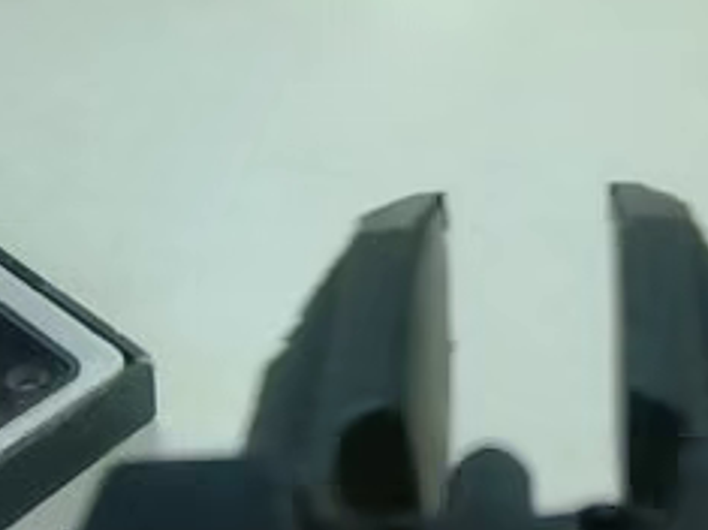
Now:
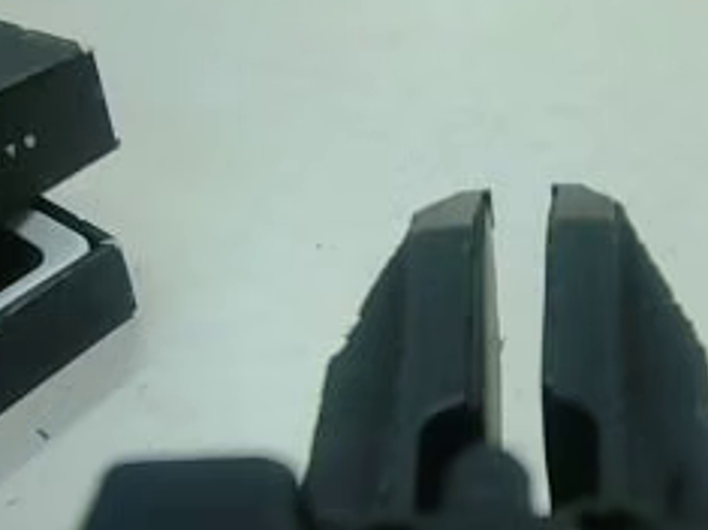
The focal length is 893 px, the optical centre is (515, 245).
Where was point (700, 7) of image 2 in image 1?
[690, 133]
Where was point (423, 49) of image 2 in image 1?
[432, 155]
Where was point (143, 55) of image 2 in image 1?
[166, 138]
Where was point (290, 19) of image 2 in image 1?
[308, 111]
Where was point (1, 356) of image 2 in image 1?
[37, 465]
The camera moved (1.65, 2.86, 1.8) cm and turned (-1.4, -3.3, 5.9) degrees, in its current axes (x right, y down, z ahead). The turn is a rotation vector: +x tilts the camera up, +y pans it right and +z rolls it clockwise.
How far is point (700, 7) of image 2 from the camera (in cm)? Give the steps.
Match in image 1: (690, 133)
Lens distortion: small
Without the rotation = (690, 133) rotated by (1.4, 3.3, -5.9) degrees = (731, 89)
Disparity in y = 89 − 7 = 82 px
Pixels from centre = 89 − 245 = -156 px
Depth = (focal length × move down − pixels from centre × move ahead) / disparity = (893 × 2.86 − (-156) × 1.8) / 82 = (2553.98 − (-280.8)) / 82 = 2834.78 / 82 = 34.6 cm
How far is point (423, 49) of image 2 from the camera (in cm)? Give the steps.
Match in image 1: (432, 155)
Lens distortion: small
Without the rotation = (432, 155) rotated by (1.4, 3.3, -5.9) degrees = (474, 140)
Disparity in y = 140 − 49 = 91 px
Pixels from centre = 140 − 245 = -105 px
Depth = (focal length × move down − pixels from centre × move ahead) / disparity = (893 × 2.86 − (-105) × 1.8) / 91 = (2553.98 − (-189)) / 91 = 2742.98 / 91 = 30.1 cm
